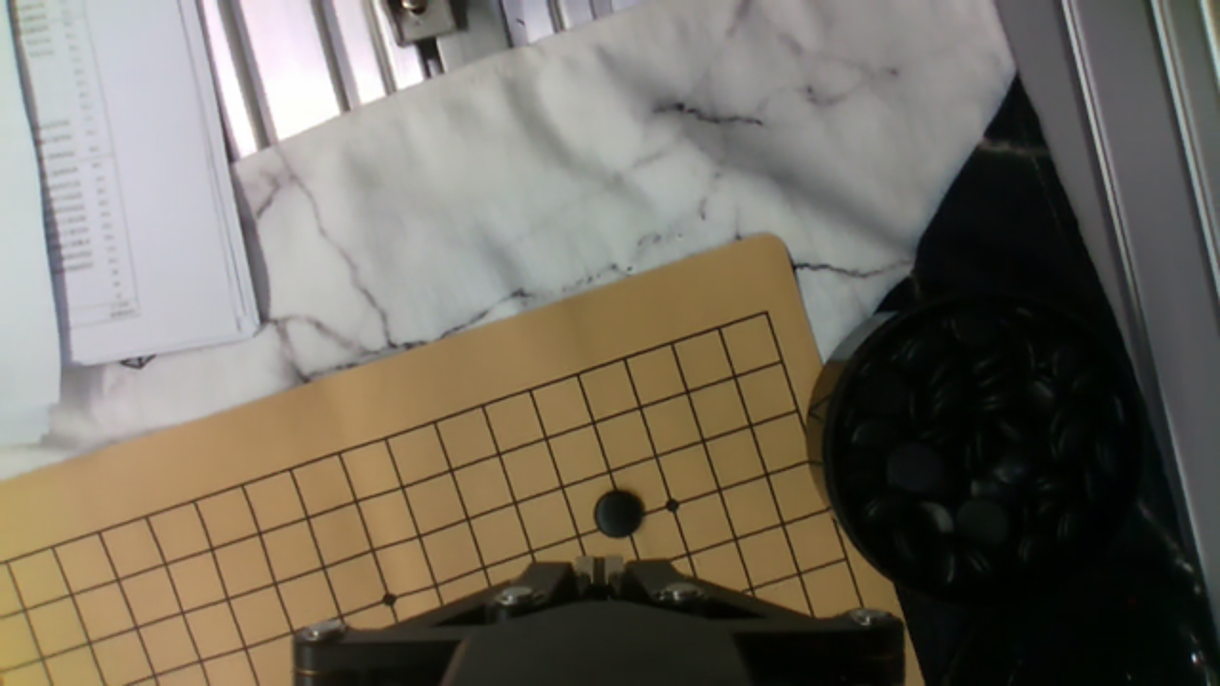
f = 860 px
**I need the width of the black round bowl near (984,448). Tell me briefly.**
0.131 meters wide.

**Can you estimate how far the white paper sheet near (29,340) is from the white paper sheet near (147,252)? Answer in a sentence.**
That's roughly 0.062 meters.

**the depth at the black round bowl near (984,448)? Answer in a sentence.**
I'd say 0.355 meters.

